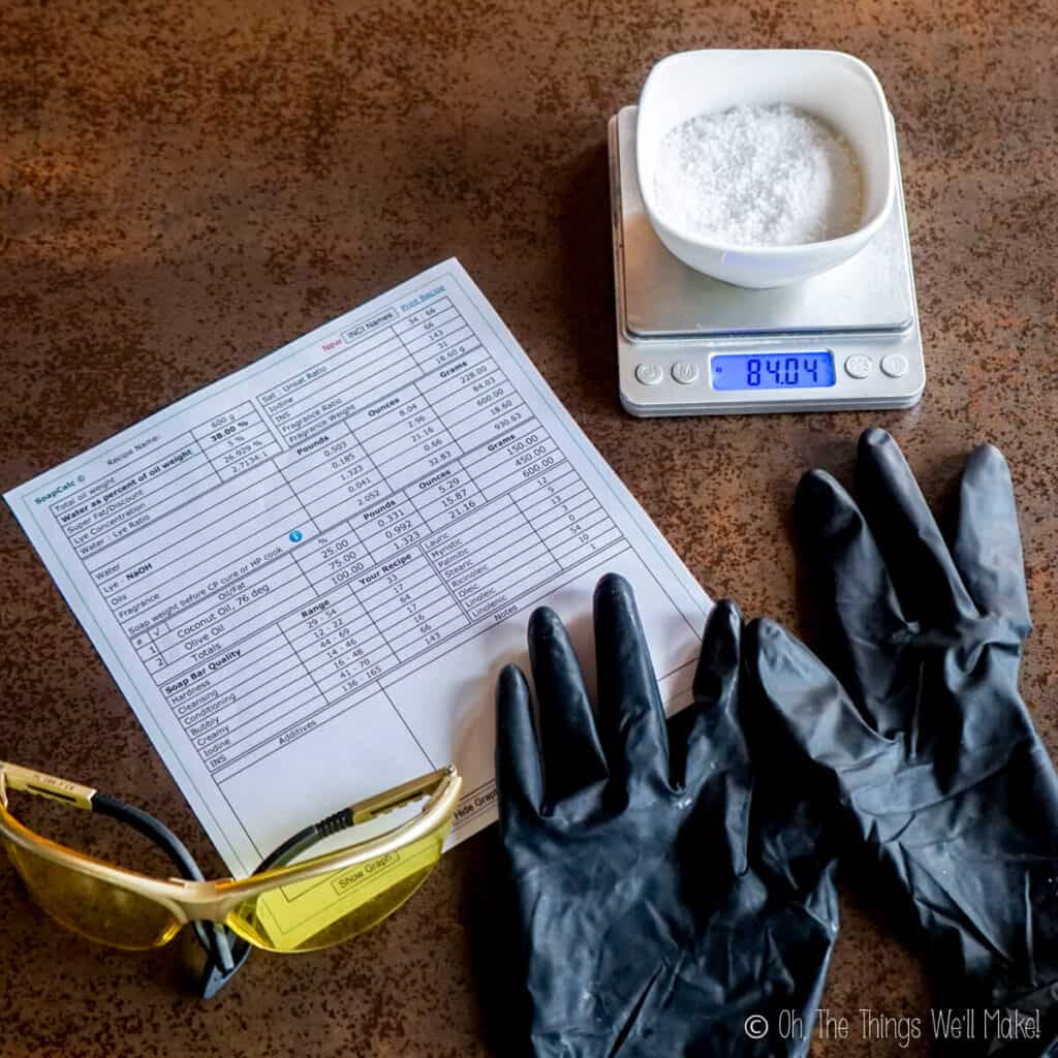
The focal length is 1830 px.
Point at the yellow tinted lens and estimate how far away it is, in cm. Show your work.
Location: (337, 899)
Opposite edges: (239, 935), (440, 854)
Size in the image = sqrt((440 - 239)**2 + (935 - 854)**2) = 217 px
True size ~ 7.5 cm
Depth = focal length * true size / size in the image = 1830 * 7.5 / 217 = 63.2 cm
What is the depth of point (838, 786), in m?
0.64
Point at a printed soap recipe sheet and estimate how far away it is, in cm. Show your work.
Location: (345, 561)
Opposite edges: (28, 761), (604, 466)
Size in the image = sqrt((604 - 28)**2 + (761 - 466)**2) = 647 px
True size ~ 24.6 cm
Depth = focal length * true size / size in the image = 1830 * 24.6 / 647 = 69.6 cm
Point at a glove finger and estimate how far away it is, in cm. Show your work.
Location: (715, 739)
Opposite edges: (713, 608), (717, 862)
Size in the image = sqrt((717 - 713)**2 + (862 - 608)**2) = 254 px
True size ~ 9.1 cm
Depth = focal length * true size / size in the image = 1830 * 9.1 / 254 = 65.6 cm
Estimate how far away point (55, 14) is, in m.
0.79
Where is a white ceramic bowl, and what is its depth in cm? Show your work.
Location: (767, 86)
Opposite edges: (641, 102), (894, 189)
Size in the image = sqrt((894 - 641)**2 + (189 - 102)**2) = 268 px
True size ~ 10.2 cm
Depth = focal length * true size / size in the image = 1830 * 10.2 / 268 = 69.6 cm
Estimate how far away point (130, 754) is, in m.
0.66
